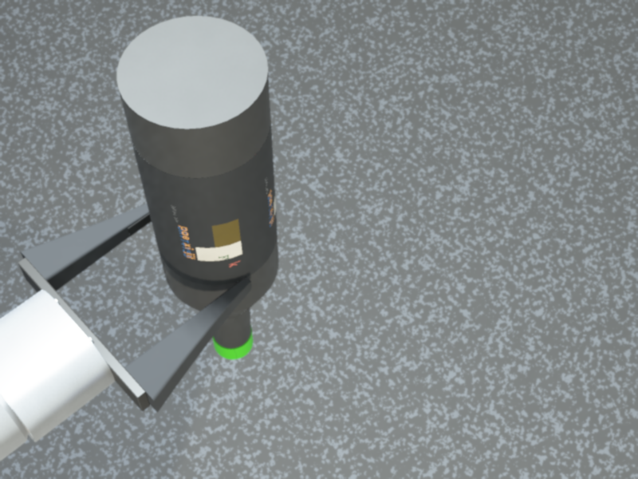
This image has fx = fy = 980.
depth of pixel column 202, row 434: 153.9 centimetres
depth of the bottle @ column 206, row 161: 49.5 centimetres
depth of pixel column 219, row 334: 70.6 centimetres
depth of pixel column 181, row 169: 50.1 centimetres
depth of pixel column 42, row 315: 56.1 centimetres
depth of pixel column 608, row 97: 174.0 centimetres
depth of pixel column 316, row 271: 163.3 centimetres
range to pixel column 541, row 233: 165.0 centimetres
